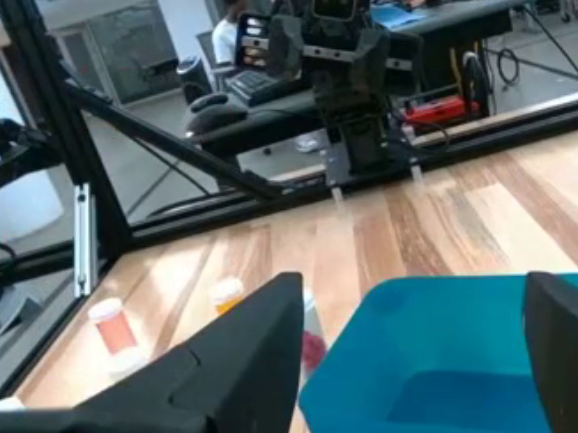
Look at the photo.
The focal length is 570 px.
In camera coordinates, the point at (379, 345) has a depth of 37cm.
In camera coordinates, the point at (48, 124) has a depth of 74cm.
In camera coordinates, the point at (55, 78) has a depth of 72cm.
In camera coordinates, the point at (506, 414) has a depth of 33cm.
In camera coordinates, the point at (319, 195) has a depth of 73cm.
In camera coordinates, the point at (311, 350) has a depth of 40cm.
